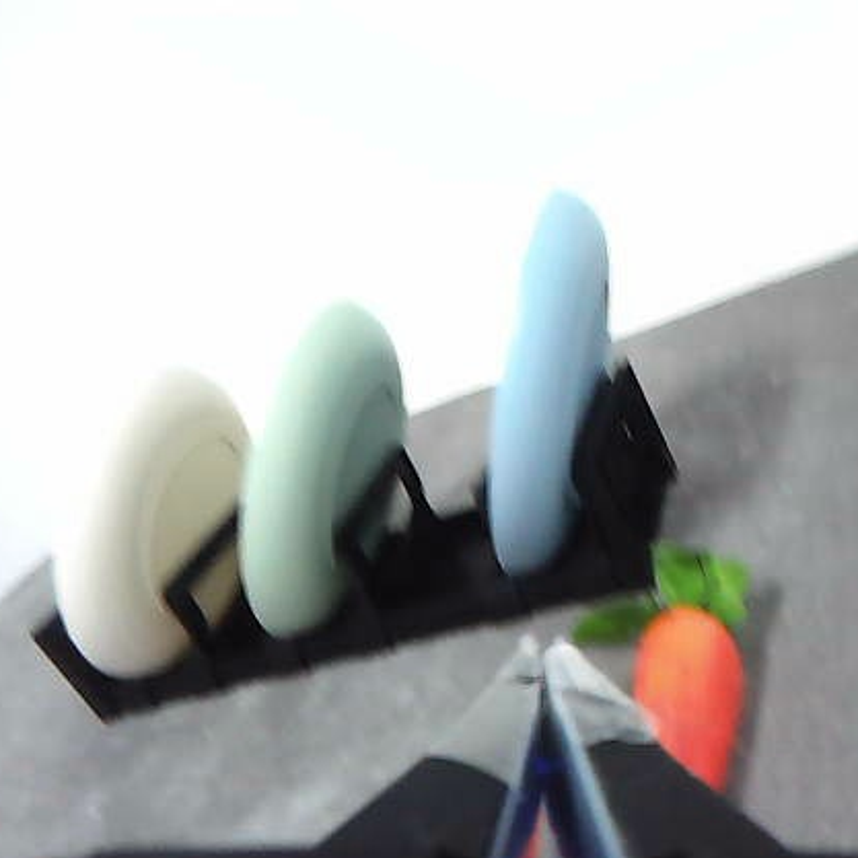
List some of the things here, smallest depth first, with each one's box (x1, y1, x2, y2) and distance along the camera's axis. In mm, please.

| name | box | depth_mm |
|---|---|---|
| orange toy carrot | [574, 543, 749, 792] | 352 |
| blue plate | [488, 193, 609, 576] | 416 |
| green plate | [239, 302, 405, 638] | 474 |

